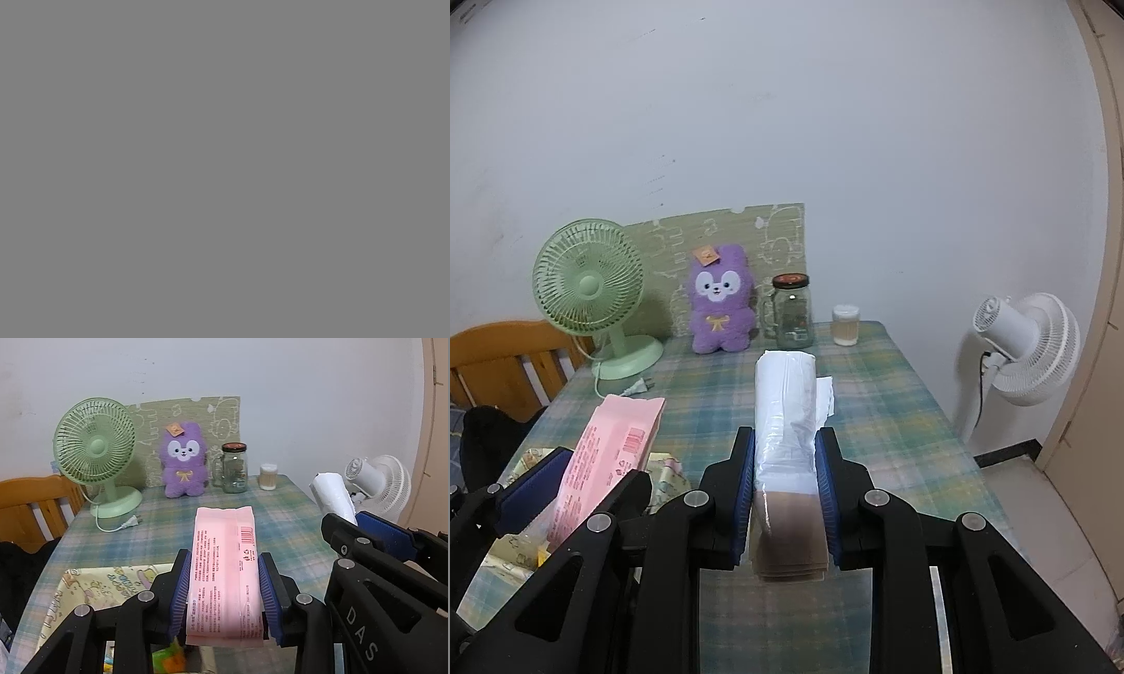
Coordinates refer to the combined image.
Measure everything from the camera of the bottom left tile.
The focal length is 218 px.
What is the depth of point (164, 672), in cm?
16.4
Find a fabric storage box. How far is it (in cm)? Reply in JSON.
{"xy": [87, 588], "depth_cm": 25.5}
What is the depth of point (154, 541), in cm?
46.0
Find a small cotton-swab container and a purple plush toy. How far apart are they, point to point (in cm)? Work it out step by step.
Small cotton-swab container: at (268, 477), depth ≈ 64.9 cm
Purple plush toy: at (184, 464), depth ≈ 60.4 cm
Offset across the image ≈ 24.9 cm
Depth offset = 64.9 − 60.4 = 4.5 cm
Total distance = √(offset across the image² + depth offset²) = √(24.9² + 4.5²) = 25.3 cm
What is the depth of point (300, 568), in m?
0.372
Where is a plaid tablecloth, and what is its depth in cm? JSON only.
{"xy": [157, 535], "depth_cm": 47.9}
